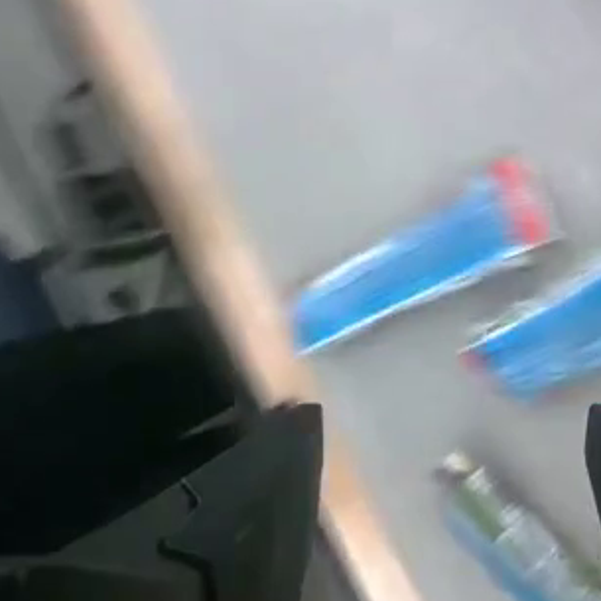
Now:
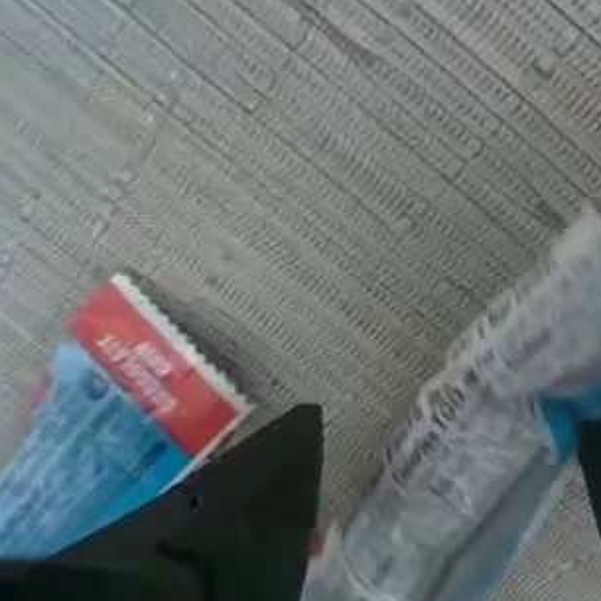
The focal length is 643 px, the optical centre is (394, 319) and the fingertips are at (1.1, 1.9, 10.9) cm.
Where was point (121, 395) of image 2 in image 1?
[496, 208]
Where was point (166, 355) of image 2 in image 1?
[528, 196]
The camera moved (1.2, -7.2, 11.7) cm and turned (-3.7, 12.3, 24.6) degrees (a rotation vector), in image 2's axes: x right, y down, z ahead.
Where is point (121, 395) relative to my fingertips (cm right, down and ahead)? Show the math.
Match in image 1: (496, 208)
Lens distortion: small
Corrected for the turn = (496, 208) rotated by (3.7, -12.3, -24.6) degrees = (297, 163)
Disparity in y = 163 − 395 = -232 px
Pixels from centre = 163 − 319 = -156 px
Depth = (focal length × move down − pixels from centre × move ahead) / disparity = (643 × (-7.2) − (-156) × 11.7) / (-232) = (-4629.6 − (-1825.2)) / (-232) = -2804.4 / (-232) = 12.1 cm
Right of the camera = (x − centre x) × depth / focal length = (121 − 394) × 12.1 / 643 = -5.1 cm
Down from the camera = (y − centre y) × depth / focal length = (395 − 319) × 12.1 / 643 = 1.4 cm
From the fingertips = (right, down, depth) − fingertips = (-5.1, 1.4, 12.1) − (1.1, 1.9, 10.9) = (-6.2, -0.5, 1.2) cm
Would closing now pinch that exact spot? no
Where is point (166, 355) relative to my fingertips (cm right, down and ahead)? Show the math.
Match in image 1: (528, 196)
Lens distortion: small
Corrected for the turn = (528, 196) rotated by (3.7, -12.3, -24.6) degrees = (321, 139)
Disparity in y = 139 − 355 = -216 px
Pixels from centre = 139 − 319 = -180 px
Depth = (focal length × move down − pixels from centre × move ahead) / disparity = (643 × (-7.2) − (-180) × 11.7) / (-216) = (-4629.6 − (-2106)) / (-216) = -2523.6 / (-216) = 11.7 cm
Right of the camera = (x − centre x) × depth / focal length = (166 − 394) × 11.7 / 643 = -4.1 cm
Down from the camera = (y − centre y) × depth / focal length = (355 − 319) × 11.7 / 643 = 0.7 cm
From the fingertips = (right, down, depth) − fingertips = (-4.1, 0.7, 11.7) − (1.1, 1.9, 10.9) = (-5.2, -1.2, 0.8) cm
Would closing now pinch that exact spot? no
